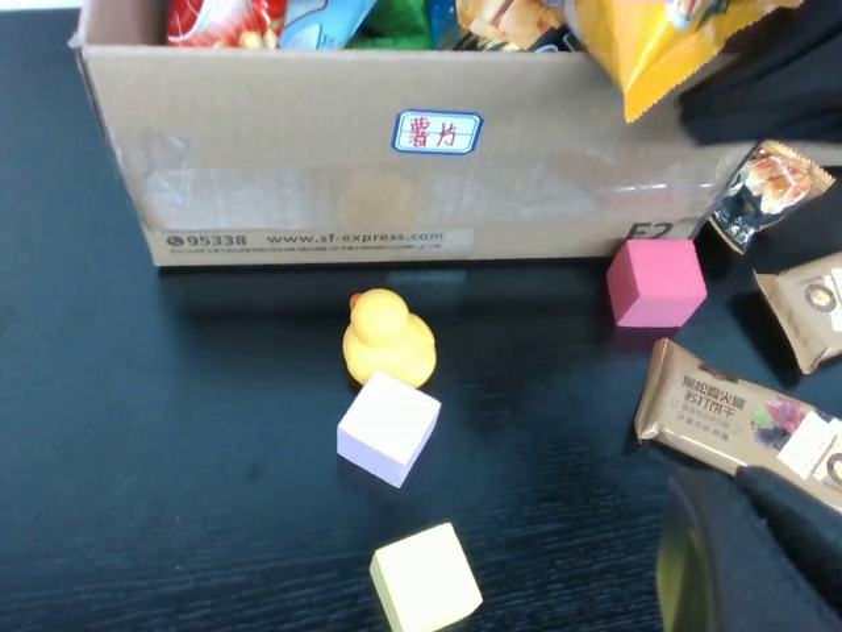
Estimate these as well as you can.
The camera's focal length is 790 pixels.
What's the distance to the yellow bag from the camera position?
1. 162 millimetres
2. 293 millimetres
2. 293 millimetres
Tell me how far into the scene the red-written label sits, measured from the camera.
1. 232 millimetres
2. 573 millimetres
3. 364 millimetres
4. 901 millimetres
3. 364 millimetres
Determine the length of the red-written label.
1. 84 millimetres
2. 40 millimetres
2. 40 millimetres
